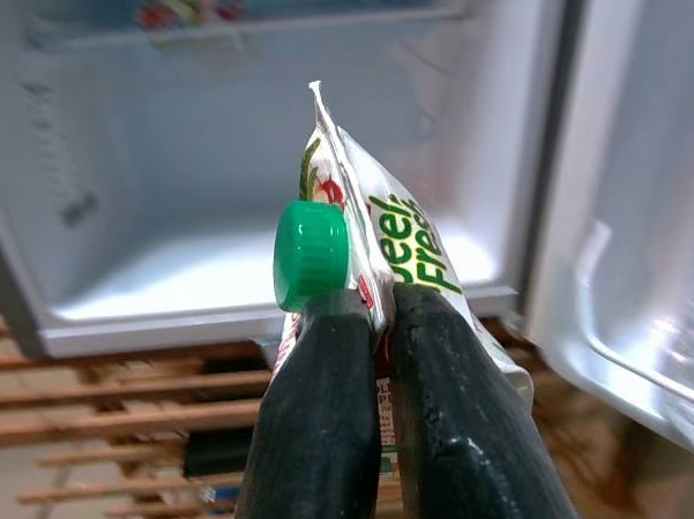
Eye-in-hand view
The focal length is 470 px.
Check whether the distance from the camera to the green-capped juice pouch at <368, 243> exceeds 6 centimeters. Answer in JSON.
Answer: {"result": true}
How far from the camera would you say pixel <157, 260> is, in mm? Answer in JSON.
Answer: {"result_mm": 458}
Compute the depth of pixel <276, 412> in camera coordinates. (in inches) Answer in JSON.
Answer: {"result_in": 2.4}
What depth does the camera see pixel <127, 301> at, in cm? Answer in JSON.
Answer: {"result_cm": 40.6}
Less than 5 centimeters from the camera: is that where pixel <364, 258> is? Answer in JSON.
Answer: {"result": false}
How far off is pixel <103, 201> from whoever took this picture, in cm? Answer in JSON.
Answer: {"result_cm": 43.3}
